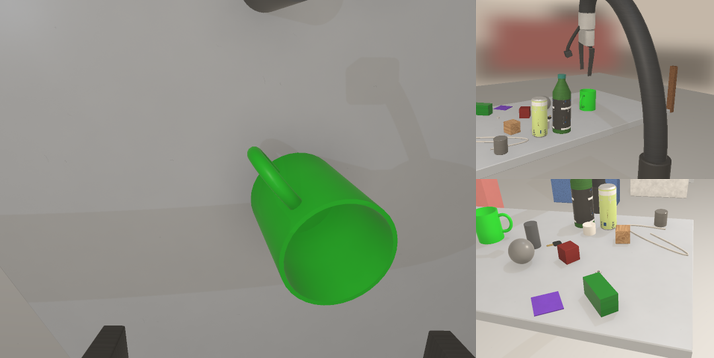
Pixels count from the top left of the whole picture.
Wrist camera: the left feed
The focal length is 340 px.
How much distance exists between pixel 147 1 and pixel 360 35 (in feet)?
0.51

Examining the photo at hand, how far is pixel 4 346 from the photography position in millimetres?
1197

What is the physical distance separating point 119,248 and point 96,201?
0.05 metres

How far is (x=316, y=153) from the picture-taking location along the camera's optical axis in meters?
0.28

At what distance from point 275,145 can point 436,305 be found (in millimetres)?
270

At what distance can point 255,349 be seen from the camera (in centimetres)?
35.7

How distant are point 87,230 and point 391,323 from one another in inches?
12.92

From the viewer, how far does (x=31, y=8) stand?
216 millimetres

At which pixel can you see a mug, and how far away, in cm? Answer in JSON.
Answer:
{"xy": [326, 239], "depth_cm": 28.4}

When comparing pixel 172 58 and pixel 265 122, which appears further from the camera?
pixel 265 122

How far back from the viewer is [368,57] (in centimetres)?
26.2

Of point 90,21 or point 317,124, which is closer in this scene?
point 90,21

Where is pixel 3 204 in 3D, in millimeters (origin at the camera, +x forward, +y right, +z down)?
(259, -178, 19)

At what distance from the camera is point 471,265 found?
360 mm

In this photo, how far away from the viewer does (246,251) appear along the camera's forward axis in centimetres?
31.0

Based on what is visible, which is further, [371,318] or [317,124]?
[371,318]

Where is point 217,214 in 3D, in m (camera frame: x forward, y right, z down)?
(0.291, -0.018, 0.030)

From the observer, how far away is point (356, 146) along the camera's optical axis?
0.29 m
